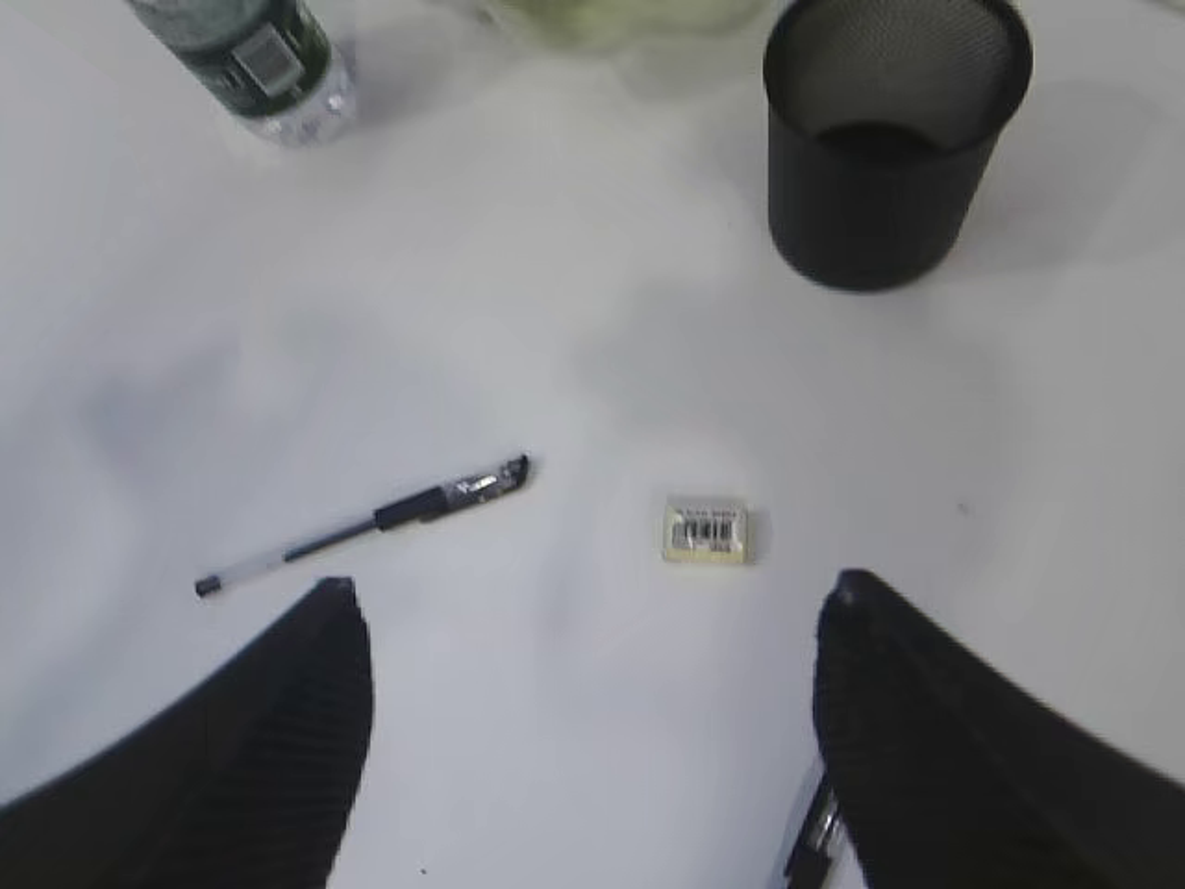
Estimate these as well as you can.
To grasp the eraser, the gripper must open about 0.034 metres.
